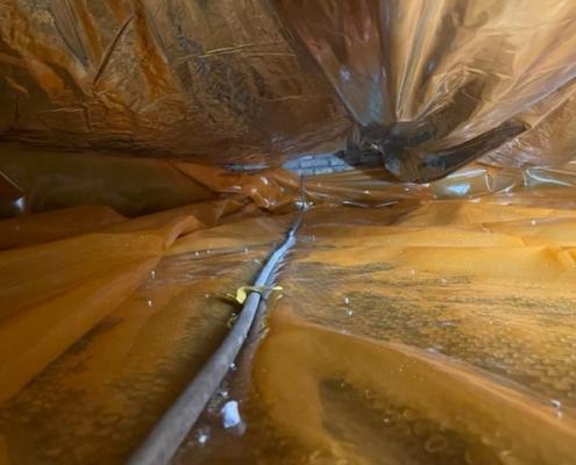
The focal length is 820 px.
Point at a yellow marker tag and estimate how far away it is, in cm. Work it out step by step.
Position in the image: (248, 290)
Endpoints: (228, 297), (281, 286)
Apparent size = sqrt((281 - 228)**2 + (297 - 286)**2) = 54 px
Real size ~ 6.0 cm
Distance = focal length * real size / apparent size = 820 * 6.0 / 54 = 91.1 cm
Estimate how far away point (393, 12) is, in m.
0.75
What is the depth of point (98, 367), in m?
0.74
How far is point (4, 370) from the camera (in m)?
0.72
